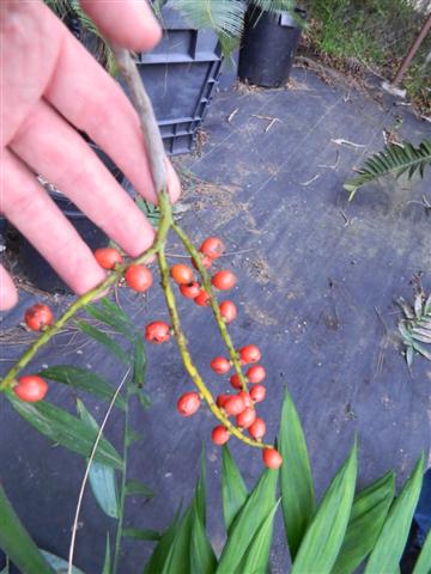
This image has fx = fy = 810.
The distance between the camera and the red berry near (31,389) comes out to fifteen inches.
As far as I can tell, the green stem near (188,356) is fifteen inches from the camera.
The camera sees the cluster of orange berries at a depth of sixteen inches.
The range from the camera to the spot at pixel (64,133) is nineteen inches.
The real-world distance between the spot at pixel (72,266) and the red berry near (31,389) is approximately four inches.
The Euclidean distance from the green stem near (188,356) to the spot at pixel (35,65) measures eight inches.
